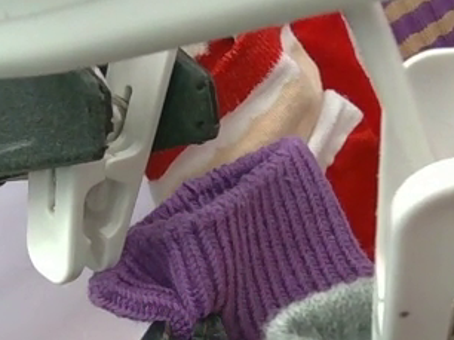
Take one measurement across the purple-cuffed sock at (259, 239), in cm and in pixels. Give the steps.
Real size ≈ 5.5 cm
Edges: (137, 318), (333, 193)
Size in pixels = √((333 − 137)² + (318 − 193)²) = 232 px
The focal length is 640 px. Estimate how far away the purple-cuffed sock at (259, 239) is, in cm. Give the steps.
Depth = focal length × real size ÷ size in pixels = 640 × 5.5 ÷ 232 = 15.2 cm
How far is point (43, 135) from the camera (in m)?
0.10
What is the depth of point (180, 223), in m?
0.13
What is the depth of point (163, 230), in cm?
13.3
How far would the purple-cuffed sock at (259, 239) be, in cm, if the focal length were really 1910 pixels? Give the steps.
Depth = focal length × real size ÷ size in pixels = 1910 × 5.5 ÷ 232 = 45.3 cm
